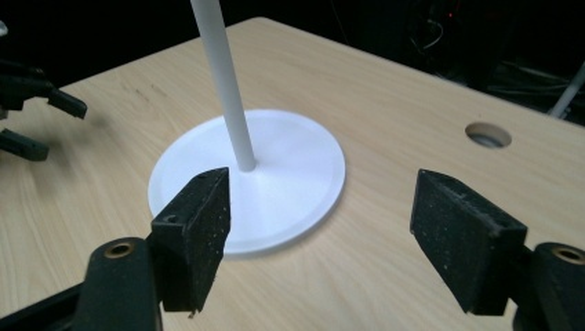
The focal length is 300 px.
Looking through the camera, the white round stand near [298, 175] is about 310 mm away.
